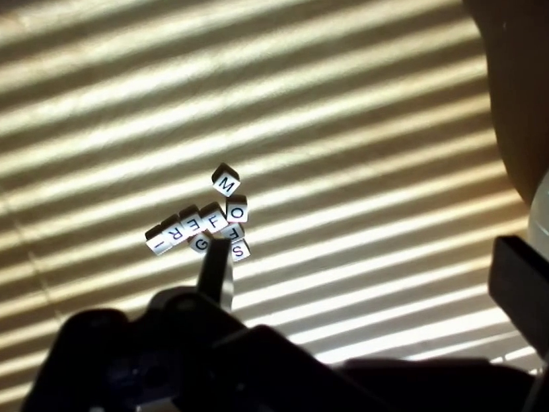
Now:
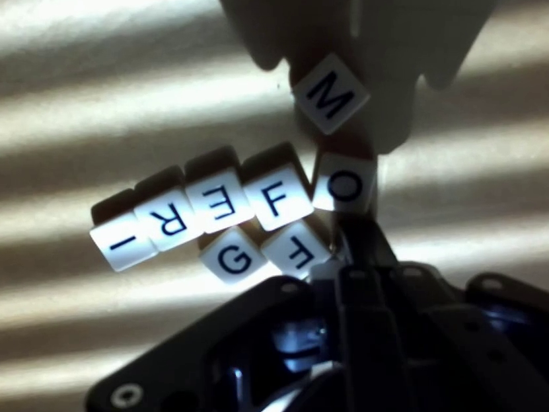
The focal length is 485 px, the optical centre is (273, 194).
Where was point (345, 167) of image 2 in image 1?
[236, 206]
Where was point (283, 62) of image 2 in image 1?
[208, 175]
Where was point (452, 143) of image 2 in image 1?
[272, 193]
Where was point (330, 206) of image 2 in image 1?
[234, 220]
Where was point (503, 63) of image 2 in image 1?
[282, 166]
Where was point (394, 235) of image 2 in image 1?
[259, 226]
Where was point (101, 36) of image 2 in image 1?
[144, 175]
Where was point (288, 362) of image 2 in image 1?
moved
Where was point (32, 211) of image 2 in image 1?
[122, 238]
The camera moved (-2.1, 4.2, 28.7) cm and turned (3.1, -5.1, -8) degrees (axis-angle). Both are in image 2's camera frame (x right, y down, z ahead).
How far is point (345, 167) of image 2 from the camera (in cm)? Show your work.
Same point in image 1: (236, 206)
Lens distortion: small
With the camera's turn undone = (236, 206) rotated by (-3.1, 5.1, 8) degrees = (276, 230)
Parallax in x = 276 - 345 = -69 px
Pixels from centre = 276 - 273 = 3 px
Depth = (focal length · move right - pixels from centre · move ahead) / parallax = (485 · (-2.1) - 3 · 28.7) / (-69) = (-1018.5 - 86.1) / (-69) = -1104.6 / (-69) = 16.0 cm
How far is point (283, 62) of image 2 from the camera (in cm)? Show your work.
Same point in image 1: (208, 175)
Lens distortion: small
With the camera's turn undone = (208, 175) rotated by (-3.1, 5.1, 8) degrees = (253, 195)
Parallax in y = 195 - 62 = 133 px
Pixels from centre = 195 - 194 = 1 px
Depth = (focal length · move down - pixels from centre · move ahead) / parallax = (485 · 4.2 - 1 · 28.7) / 133 = (2037 - 28.7) / 133 = 2008.3 / 133 = 15.1 cm
